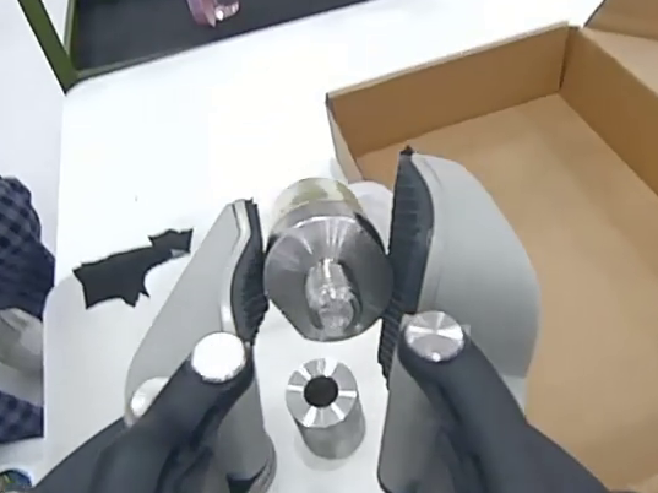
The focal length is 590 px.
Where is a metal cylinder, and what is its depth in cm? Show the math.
Pixel: (321, 391)
Edge pixels: (296, 424), (359, 393)
Size in pixels = √((359 − 296)² + (424 − 393)²) = 70 px
Physical size ≈ 3.5 cm
Depth = focal length × physical size ÷ size in pixels = 590 × 3.5 ÷ 70 = 29.5 cm
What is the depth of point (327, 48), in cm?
60.0
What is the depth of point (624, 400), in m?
0.323
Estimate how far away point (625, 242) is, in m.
0.392
